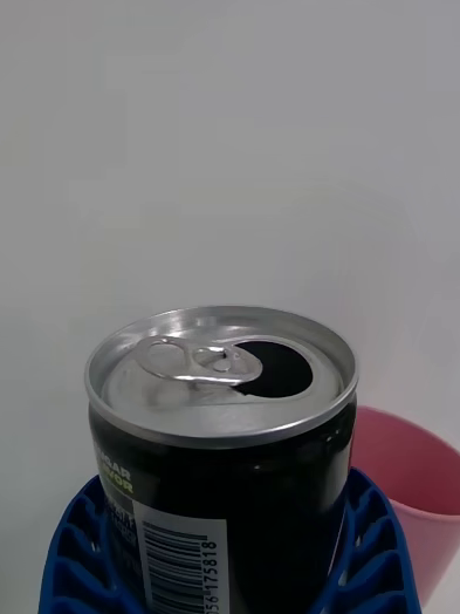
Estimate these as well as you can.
From the viewpoint of this photo, the point at (286, 53) is 0.295 metres away.
The estimated depth of the point at (47, 127) from the camera is 0.227 metres.
The direct distance between the point at (8, 541) and the point at (80, 256) works out to 0.196 metres.
From the lens, the point at (8, 541) is about 0.296 metres away.
The photo places the point at (302, 270) at a depth of 0.370 metres.
The 3D distance between the point at (302, 270) and the point at (56, 151) comes to 0.206 metres.
The photo places the point at (80, 256) at a depth of 0.258 metres.
From the camera's viewpoint, the closer of the point at (56, 151) and the point at (337, 216) is the point at (56, 151).
